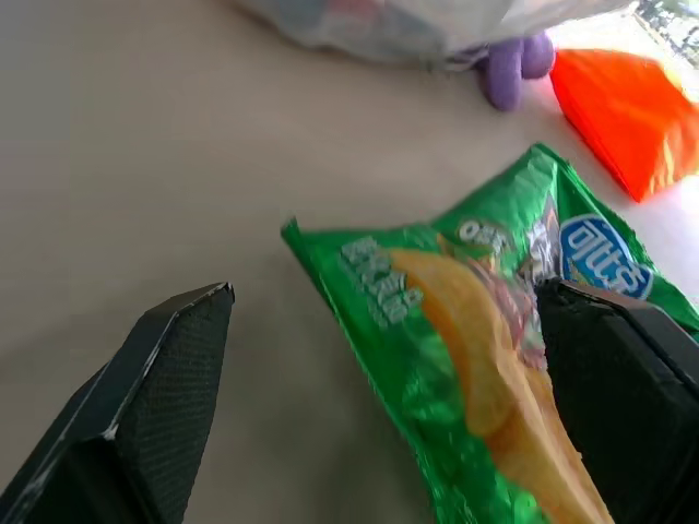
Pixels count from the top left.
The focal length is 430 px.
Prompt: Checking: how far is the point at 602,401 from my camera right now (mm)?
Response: 73 mm.

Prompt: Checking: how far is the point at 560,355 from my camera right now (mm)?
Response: 87 mm.

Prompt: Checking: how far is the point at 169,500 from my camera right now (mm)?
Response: 66 mm.

